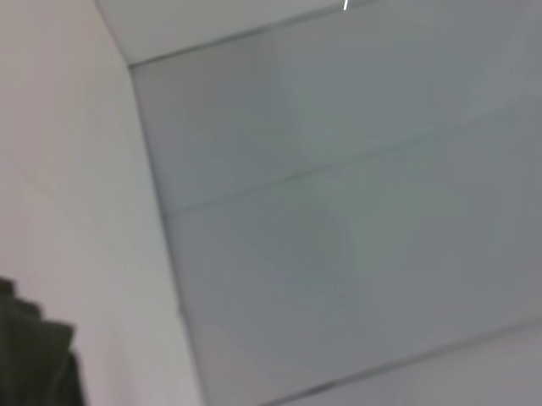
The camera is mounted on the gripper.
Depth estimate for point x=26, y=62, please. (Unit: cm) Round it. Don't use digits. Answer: Fifty-four centimetres
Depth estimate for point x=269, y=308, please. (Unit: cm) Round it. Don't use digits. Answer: Eighty-seven centimetres
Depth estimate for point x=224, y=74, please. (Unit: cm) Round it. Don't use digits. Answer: One hundred ten centimetres
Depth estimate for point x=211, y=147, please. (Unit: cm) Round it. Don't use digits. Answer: One hundred three centimetres
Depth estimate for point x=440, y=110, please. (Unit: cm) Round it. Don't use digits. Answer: One hundred centimetres
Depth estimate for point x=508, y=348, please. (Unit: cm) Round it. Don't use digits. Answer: Seventy-nine centimetres
